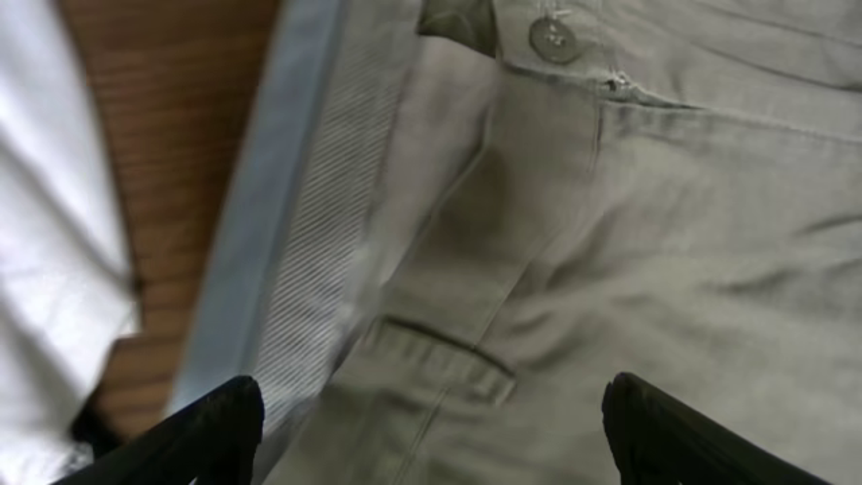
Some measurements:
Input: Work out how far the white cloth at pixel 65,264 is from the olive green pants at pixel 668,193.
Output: 196 millimeters.
